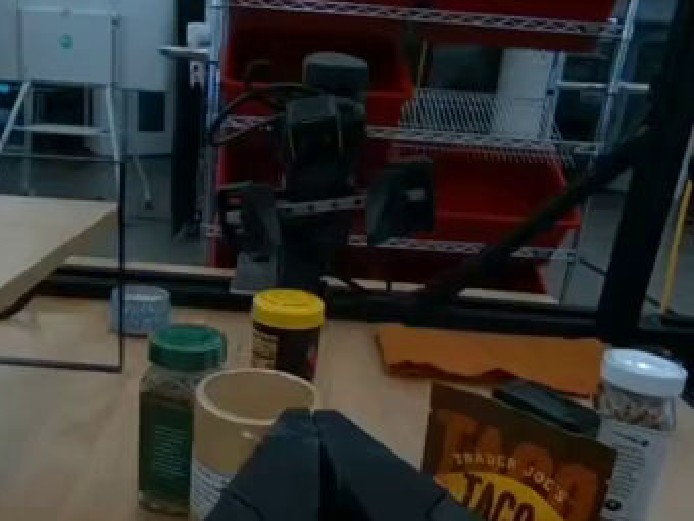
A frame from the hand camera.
<question>A mislabeled point sits on the white-capped jar at (646, 379) although it was supposed to mark the green-capped jar at (186, 346). Is the mistake an offset to the left or right?
A) right B) left</question>
<answer>A</answer>
<question>If this photo were rotated 180 degrees, which side of the green-capped jar at (186, 346) would the white-capped jar at (646, 379) be on: left or right?
A) right B) left</question>
<answer>B</answer>
